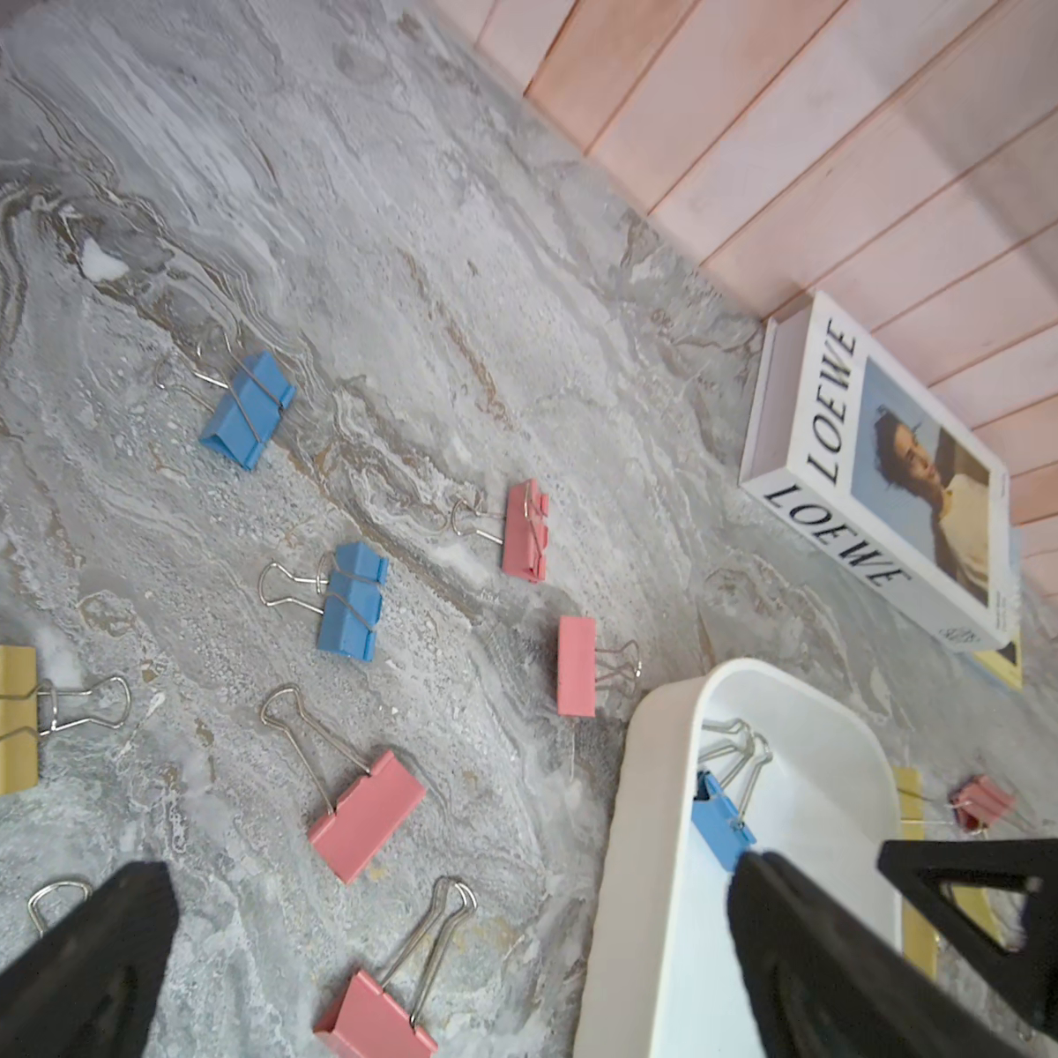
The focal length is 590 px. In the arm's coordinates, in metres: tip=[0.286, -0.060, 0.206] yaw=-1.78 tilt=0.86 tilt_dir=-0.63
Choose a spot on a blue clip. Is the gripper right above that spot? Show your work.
Blue clip: pixel (257, 398)
Where the gripper would land: (263, 788)
Gap right in the picture ≈ -0.020 m
Gap up in the picture ≈ 0.167 m
Picture right, in the arm's axes = (cos(yaw), sin(yaw)) = (cos(-1.78), sin(-1.78)) = (-0.208, -0.978)
Picture up, in the arm's axes = (-sin(yaw), cos(yaw)) = (0.978, -0.208)
Move = gap right × picture right + gap up × picture up = -0.020 × (-0.208, -0.978) + 0.167 × (0.978, -0.208) = (0.167, -0.015) m
New position = tip + move = (0.286, -0.060) + (0.167, -0.015) = (0.453, -0.075) m
Distance to move = √(0.167² + (-0.015)²) = 0.168 m
Lined up (within 0.02 m)? 0.168 ≥ 0.02, so no
